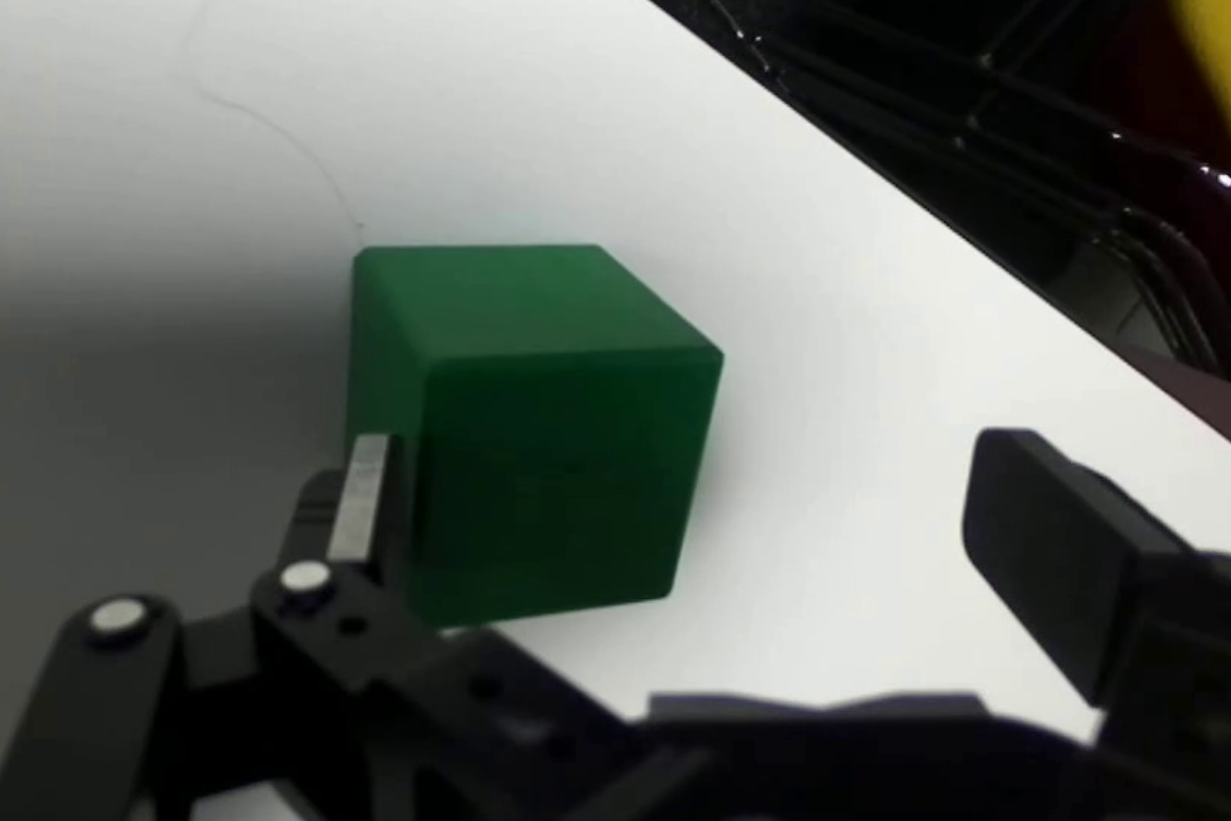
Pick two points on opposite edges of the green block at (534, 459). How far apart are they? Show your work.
Real size ≈ 6.8 cm
Edge pixels: (532, 245), (537, 614)
Size in pixels = √((537 − 532)² + (614 − 245)²) = 369 px
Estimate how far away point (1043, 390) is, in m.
0.273
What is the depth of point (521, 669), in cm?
9.3
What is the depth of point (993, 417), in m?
0.271
